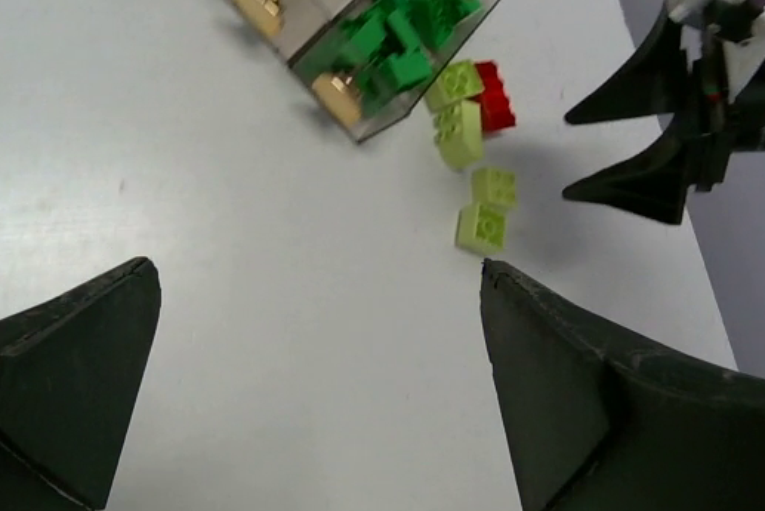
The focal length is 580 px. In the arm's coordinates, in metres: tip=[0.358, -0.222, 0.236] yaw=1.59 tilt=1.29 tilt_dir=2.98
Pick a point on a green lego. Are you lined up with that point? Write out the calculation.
Green lego: at (483, 222)
Spot straight below the gripper: (126, 349)
Error right in the image ≈ 0.252 m
Error up in the image ≈ 0.111 m
Image right, in the arm's axes = (cos(yaw), sin(yaw)) = (cos(1.59), sin(1.59)) = (-0.019, 1.000)
Image up, in the arm's axes = (-sin(yaw), cos(yaw)) = (-1.000, -0.019)
Move = error right * image right + error up * image up = 0.252 * (-0.019, 1.000) + 0.111 * (-1.000, -0.019) = (-0.116, 0.250) m
Goal = tip + move = (0.358, -0.222) + (-0.116, 0.250) = (0.242, 0.028) m
Distance to move = sqrt((-0.116)^2 + 0.250^2) = 0.276 m
Lined up (within 0.02 m)? 0.276 >= 0.02, so no
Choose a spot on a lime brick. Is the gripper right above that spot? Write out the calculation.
Lime brick: at (491, 185)
Spot straight below the gripper: (126, 349)
Error right in the image ≈ 0.267 m
Error up in the image ≈ 0.146 m
Image right, in the arm's axes = (cos(yaw), sin(yaw)) = (cos(1.59), sin(1.59)) = (-0.019, 1.000)
Image up, in the arm's axes = (-sin(yaw), cos(yaw)) = (-1.000, -0.019)
Move = error right * image right + error up * image up = 0.267 * (-0.019, 1.000) + 0.146 * (-1.000, -0.019) = (-0.151, 0.264) m
Goal = tip + move = (0.358, -0.222) + (-0.151, 0.264) = (0.207, 0.042) m
Distance to move = sqrt((-0.151)^2 + 0.264^2) = 0.304 m
Lined up (within 0.02 m)? 0.304 >= 0.02, so no
